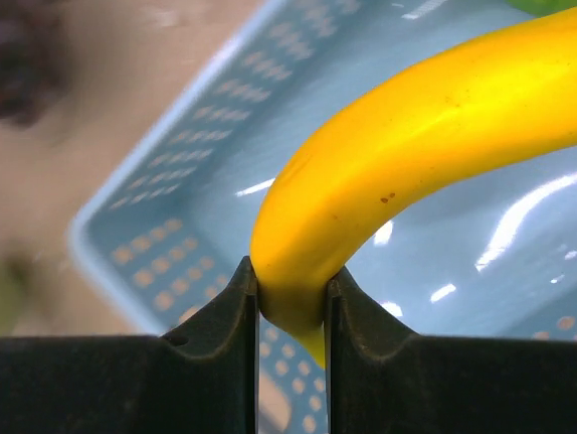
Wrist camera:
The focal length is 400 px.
**Question:** How far does the point at (500, 145) lie from the point of view of this shot? Say it as you would aloud.
**Answer:** three inches

**Question:** How far does the point at (184, 219) lie from the point of view of this shot? Say it as you would aloud.
**Answer:** ten inches

**Question:** How far does the point at (420, 106) lie from the point of view of this shot? Say it as you would aloud.
**Answer:** three inches

**Question:** How far does the point at (80, 20) lie from the point of view of this shot? Say it as you would aloud.
**Answer:** nine inches

